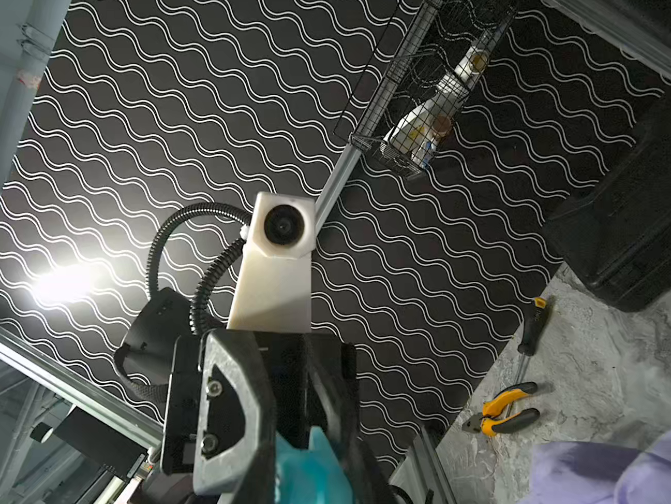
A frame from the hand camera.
Of the point at (583, 142) and the point at (570, 392), the one farther from the camera is the point at (583, 142).
Looking through the camera, the point at (202, 178) is about 628 millimetres away.
The distance from the camera to the point at (480, 138) is 649 millimetres.
The distance from the camera to the point at (374, 163) is 650 millimetres.
